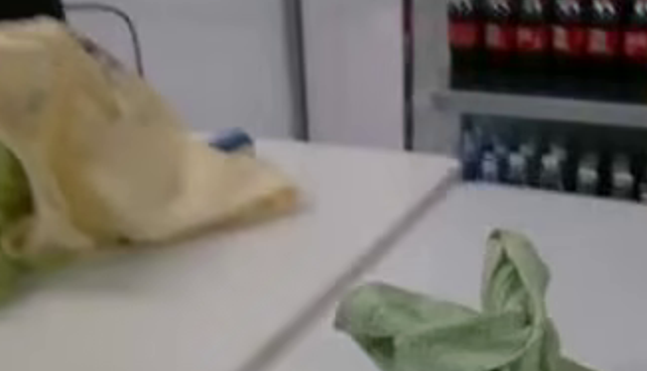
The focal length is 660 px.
Does the camera see pixel (318, 344) from a shorter distance than pixel (644, 60)? True or false? Answer: True.
Which has the larger distance to the camera, pixel (570, 147) or pixel (249, 245)? Tell me briefly. Answer: Pixel (570, 147) is further.
Which lies at the greater depth: pixel (467, 30) or pixel (435, 171)? Tell me briefly. Answer: I'd go with pixel (467, 30).
What's the straight distance from pixel (249, 245) over to pixel (318, 344) (m)? Tell me briefly. Answer: approx 0.15 m
